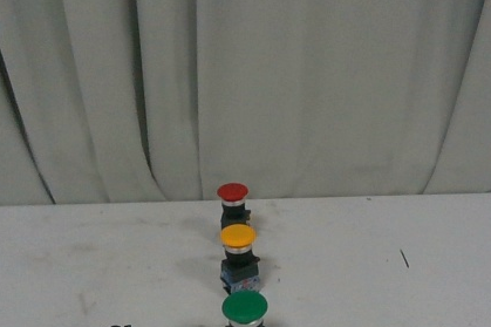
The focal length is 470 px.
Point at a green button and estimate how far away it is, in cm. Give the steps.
Location: (244, 306)
Edge pixels: (223, 307), (266, 307)
Size in pixels = 266 − 223 = 43 px
True size ≈ 3.6 cm
Distance from the camera = focal length × true size ÷ size in pixels = 470 × 3.6 ÷ 43 = 39.3 cm
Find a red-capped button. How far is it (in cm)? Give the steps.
Location: (231, 191)
Edge pixels: (217, 192), (247, 192)
Size in pixels = 247 − 217 = 30 px
True size ≈ 3.7 cm
Distance from the camera = focal length × true size ÷ size in pixels = 470 × 3.7 ÷ 30 = 58.0 cm
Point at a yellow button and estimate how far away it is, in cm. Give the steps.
Location: (239, 234)
Edge pixels: (220, 236), (256, 236)
Size in pixels = 256 − 220 = 36 px
True size ≈ 3.6 cm
Distance from the camera = focal length × true size ÷ size in pixels = 470 × 3.6 ÷ 36 = 47.0 cm
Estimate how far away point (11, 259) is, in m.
0.588
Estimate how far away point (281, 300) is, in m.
0.506
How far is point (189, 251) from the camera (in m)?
0.591
